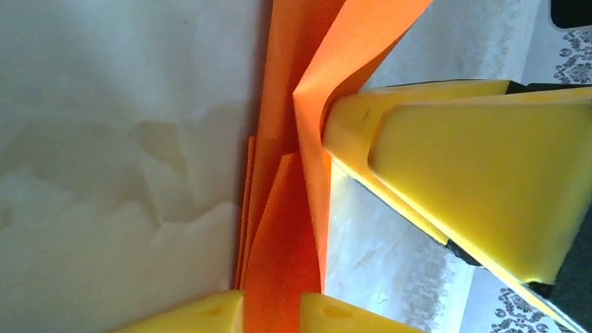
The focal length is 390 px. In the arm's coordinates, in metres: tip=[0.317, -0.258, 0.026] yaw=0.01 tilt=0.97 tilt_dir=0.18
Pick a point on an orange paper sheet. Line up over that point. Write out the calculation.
Orange paper sheet: pixel (325, 62)
Where the gripper would land: (240, 296)
Error right in the image ~ 0.027 m
Error up in the image ~ 0.058 m
Image right, in the arm's axes = (cos(yaw), sin(yaw)) = (cos(0.01), sin(0.01)) = (1.000, 0.010)
Image up, in the arm's axes = (-sin(yaw), cos(yaw)) = (-0.010, 1.000)
Move = error right * image right + error up * image up = 0.027 * (1.000, 0.010) + 0.058 * (-0.010, 1.000) = (0.026, 0.058) m
New position = tip + move = (0.317, -0.258) + (0.026, 0.058) = (0.343, -0.200) m
Length of the move = sqrt(0.026**2 + 0.058**2) = 0.064 m
Lined up to begin with (within 0.02 m)? 0.064 >= 0.02, so no
